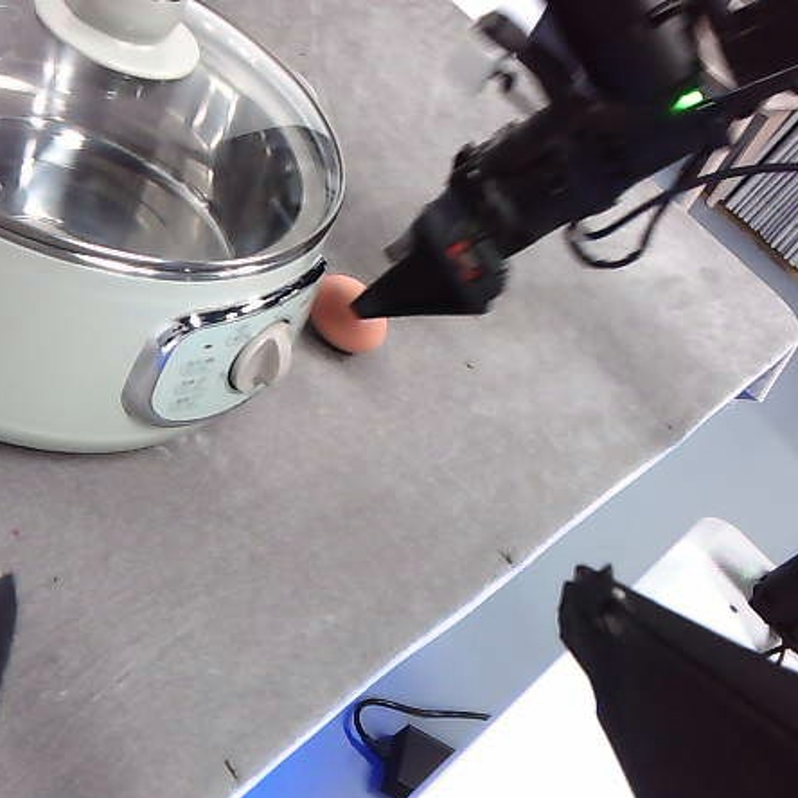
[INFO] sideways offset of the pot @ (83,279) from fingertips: left 3 inches
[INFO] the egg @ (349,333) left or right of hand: right
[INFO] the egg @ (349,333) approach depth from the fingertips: 16 inches
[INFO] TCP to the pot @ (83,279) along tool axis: 7 inches
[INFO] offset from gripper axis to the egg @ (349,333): right 1 inch, then down 2 inches
